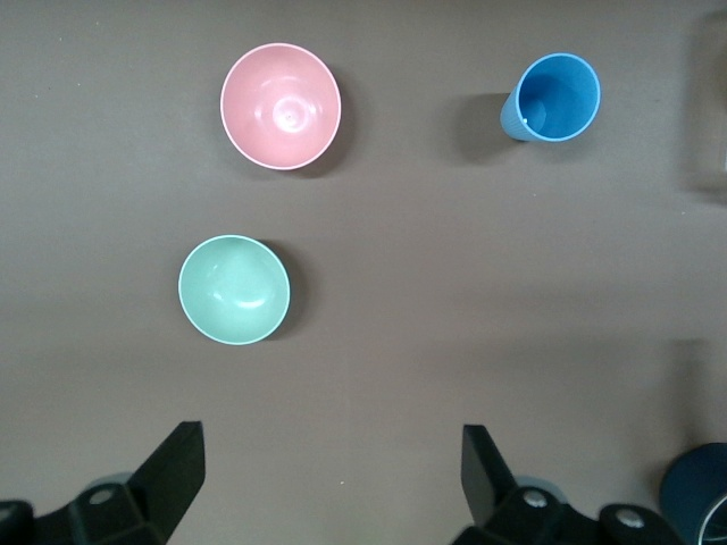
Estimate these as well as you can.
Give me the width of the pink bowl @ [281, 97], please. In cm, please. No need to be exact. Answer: 14 cm.
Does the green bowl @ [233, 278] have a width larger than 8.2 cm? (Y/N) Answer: Y.
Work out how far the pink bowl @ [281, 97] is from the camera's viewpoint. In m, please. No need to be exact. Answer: 0.52 m.
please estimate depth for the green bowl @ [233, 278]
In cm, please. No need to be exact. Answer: 58 cm.
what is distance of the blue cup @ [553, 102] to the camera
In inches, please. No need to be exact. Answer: 20 in.
